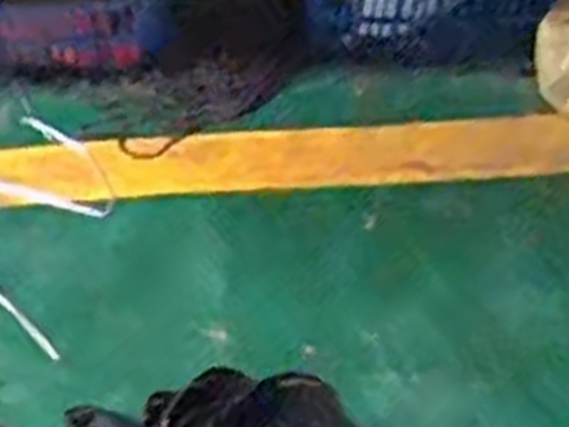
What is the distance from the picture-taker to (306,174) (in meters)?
1.48

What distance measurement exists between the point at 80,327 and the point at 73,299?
0.04 meters

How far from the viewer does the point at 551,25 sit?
5.191ft

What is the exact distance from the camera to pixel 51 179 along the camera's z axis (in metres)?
1.44

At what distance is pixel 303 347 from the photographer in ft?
4.21

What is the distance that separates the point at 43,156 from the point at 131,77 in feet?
0.63

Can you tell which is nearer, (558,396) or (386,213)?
(558,396)

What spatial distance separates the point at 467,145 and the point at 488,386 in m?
0.38

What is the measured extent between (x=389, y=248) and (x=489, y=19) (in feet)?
1.35

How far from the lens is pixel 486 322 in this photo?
1.27 meters

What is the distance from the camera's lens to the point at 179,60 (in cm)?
159.0

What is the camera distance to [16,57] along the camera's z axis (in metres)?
1.54

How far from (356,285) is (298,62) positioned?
1.490ft

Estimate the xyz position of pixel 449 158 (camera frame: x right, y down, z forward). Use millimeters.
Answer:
(207, -70, 1498)

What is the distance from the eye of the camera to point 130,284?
135.7 cm

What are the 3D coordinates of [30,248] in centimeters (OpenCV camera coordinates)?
(-29.3, 4.1, 137.2)

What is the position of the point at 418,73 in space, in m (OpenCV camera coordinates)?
(0.192, -0.201, 1.702)

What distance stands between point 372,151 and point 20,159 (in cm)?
43.4

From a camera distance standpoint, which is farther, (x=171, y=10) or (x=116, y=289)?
(x=171, y=10)

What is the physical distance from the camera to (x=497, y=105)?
5.718 ft
